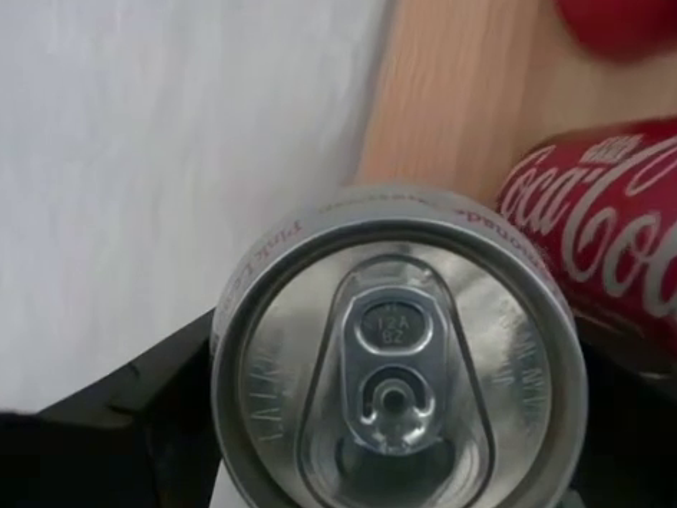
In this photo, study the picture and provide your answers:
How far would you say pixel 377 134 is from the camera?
7.42 inches

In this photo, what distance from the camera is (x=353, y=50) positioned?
0.738ft

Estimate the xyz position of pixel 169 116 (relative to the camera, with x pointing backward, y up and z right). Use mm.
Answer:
(-226, 67, -82)

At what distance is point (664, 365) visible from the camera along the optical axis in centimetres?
7.2

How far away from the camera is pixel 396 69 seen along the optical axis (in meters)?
0.18

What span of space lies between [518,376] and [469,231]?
0.083 feet

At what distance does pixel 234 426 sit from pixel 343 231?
3.7cm

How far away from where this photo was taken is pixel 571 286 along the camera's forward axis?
126 mm

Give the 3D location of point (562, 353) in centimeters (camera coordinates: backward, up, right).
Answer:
(-7.5, -1.6, 3.6)

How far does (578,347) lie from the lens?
76 mm

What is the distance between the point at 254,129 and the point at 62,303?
0.14 metres

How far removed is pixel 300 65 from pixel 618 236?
169mm

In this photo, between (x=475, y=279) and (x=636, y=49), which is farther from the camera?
(x=636, y=49)

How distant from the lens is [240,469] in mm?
77

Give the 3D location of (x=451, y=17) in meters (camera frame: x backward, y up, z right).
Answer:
(-0.180, 0.092, 0.044)

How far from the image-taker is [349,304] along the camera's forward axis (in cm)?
7.4

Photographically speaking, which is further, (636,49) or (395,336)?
(636,49)

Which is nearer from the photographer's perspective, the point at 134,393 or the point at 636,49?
the point at 134,393

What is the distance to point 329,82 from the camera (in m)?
0.23

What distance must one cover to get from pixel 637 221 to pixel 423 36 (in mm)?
117

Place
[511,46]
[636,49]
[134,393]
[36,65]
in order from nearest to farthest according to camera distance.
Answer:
[134,393], [636,49], [511,46], [36,65]

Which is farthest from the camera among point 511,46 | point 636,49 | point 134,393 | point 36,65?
point 36,65

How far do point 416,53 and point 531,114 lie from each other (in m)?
0.05
